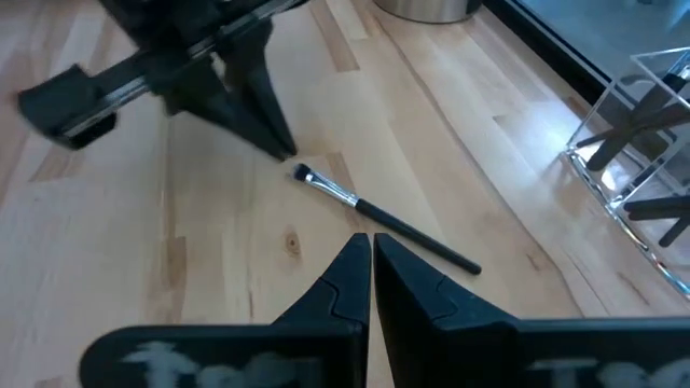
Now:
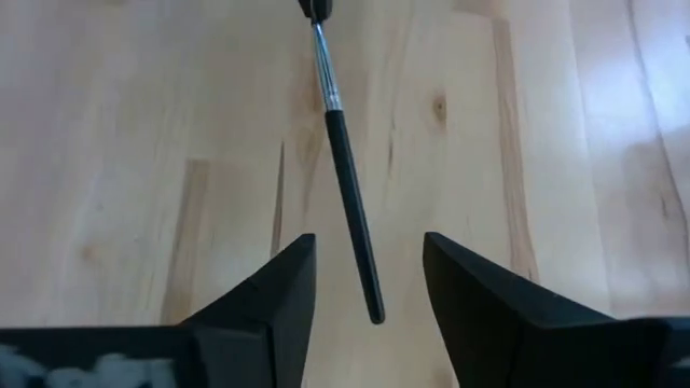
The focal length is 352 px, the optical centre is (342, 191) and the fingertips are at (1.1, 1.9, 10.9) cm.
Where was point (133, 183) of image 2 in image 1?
out of view
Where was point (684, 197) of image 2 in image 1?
[548, 249]
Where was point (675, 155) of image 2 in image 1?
[525, 217]
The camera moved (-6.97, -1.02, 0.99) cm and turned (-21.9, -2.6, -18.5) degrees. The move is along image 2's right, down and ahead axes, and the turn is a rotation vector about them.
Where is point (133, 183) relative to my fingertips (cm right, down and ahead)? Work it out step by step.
Same point in image 1: out of view, so can't triangulate
Estimated depth ≈ 16.0 cm
Right of the camera = (x − centre x) × depth / focal length = (133 − 342) × 16.0 / 352 = -9.5 cm
Down from the camera = (y − centre y) × depth / focal length = (183 − 191) × 16.0 / 352 = -0.4 cm
Offset = (right, down, depth) − fingertips = (-9.5, -0.4, 16.0) − (1.1, 1.9, 10.9) = (-10.6, -2.3, 5.1) cm
Between the fingers? no
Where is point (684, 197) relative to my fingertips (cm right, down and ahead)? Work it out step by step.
Same point in image 1: (548, 249)
Lens distortion: small
With the camera's turn undone = (548, 249) rotated by (21.9, 2.6, 18.5) degrees = (557, 181)
Disparity in x = 557 − 684 = -127 px
Pixels from centre = 557 − 342 = 215 px
Depth = (focal length × move right − pixels from centre × move ahead) / disparity = (352 × (-6.97) − 215 × 0.99) / (-127) = (-2453.44 − 212.85) / (-127) = -2666.29 / (-127) = 21.0 cm
Right of the camera ≈ 20.6 cm
Down from the camera ≈ 0.4 cm
Offset = (right, down, depth) − fingertips = (20.6, 0.4, 21.0) − (1.1, 1.9, 10.9) = (19.5, -1.5, 10.1) cm
Between the fingers? no
